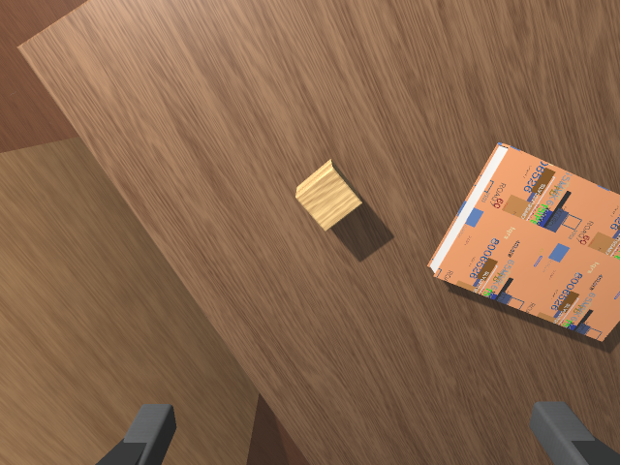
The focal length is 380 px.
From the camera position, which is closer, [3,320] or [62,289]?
[3,320]

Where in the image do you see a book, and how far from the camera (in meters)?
[538,243], 0.359 meters

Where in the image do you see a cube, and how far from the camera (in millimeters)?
[327,196], 326 millimeters

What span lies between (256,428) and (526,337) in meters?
1.135

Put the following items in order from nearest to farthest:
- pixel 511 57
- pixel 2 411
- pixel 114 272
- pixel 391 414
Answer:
pixel 511 57, pixel 391 414, pixel 2 411, pixel 114 272

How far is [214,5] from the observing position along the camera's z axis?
313 mm

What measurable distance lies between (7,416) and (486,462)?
0.626 m

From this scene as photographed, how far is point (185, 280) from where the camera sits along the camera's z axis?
1.320ft

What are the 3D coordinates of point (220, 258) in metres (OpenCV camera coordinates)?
(-0.092, 0.026, 0.393)

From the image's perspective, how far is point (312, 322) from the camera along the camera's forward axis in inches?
16.50

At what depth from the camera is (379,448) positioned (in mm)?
484

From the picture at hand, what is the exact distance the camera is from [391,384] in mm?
448

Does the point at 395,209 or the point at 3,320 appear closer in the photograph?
the point at 395,209

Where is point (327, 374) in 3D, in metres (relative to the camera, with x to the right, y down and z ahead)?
(0.021, 0.165, 0.444)

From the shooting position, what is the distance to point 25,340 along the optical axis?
0.568 metres

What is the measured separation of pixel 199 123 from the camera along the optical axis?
0.346 m

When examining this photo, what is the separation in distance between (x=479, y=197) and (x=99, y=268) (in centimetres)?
72.4

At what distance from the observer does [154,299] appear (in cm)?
89.2

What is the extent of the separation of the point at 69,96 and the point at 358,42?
0.845 ft
